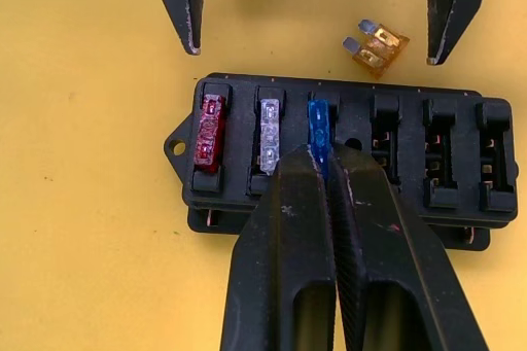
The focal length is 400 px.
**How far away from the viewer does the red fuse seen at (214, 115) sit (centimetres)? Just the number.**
10.4

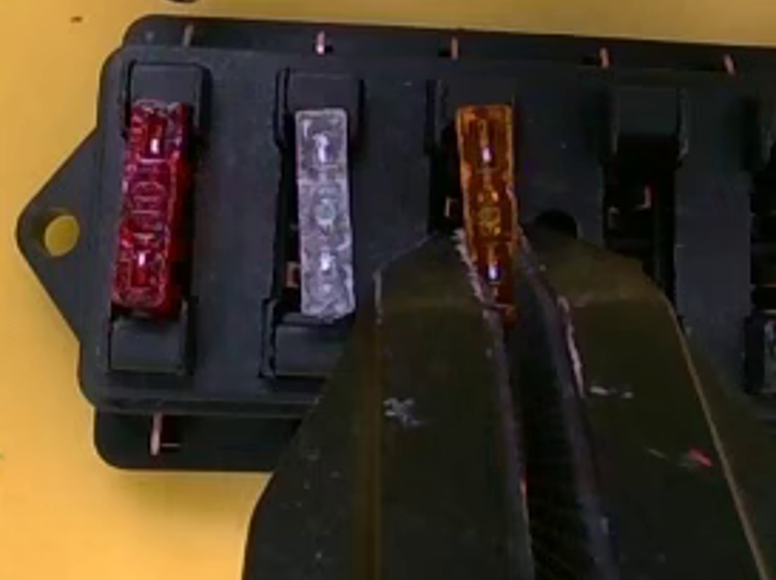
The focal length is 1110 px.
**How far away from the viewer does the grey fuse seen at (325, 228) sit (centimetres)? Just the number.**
10.1

